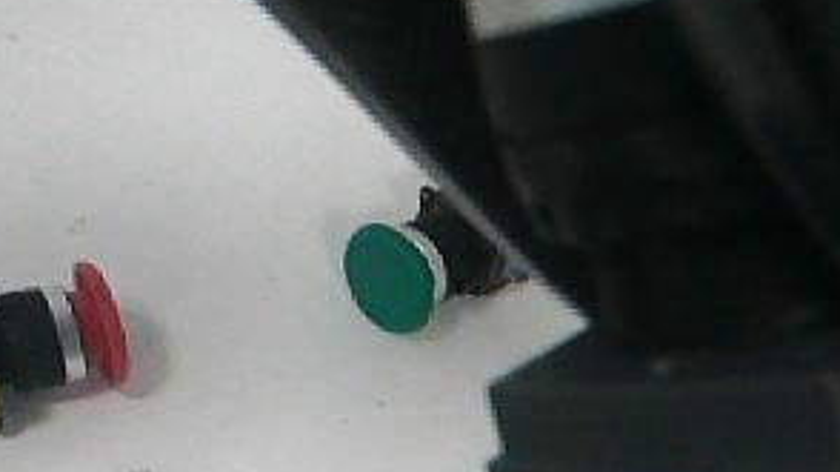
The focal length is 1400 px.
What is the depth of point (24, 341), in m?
0.400
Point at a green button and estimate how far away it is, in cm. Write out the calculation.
Position in the image: (398, 287)
Edges: (350, 238), (429, 317)
Apparent size = √((429 − 350)² + (317 − 238)²) = 112 px
Physical size ≈ 3.7 cm
Depth = focal length × physical size ÷ apparent size = 1400 × 3.7 ÷ 112 = 46.2 cm
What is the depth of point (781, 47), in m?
0.058
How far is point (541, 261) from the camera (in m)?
0.088
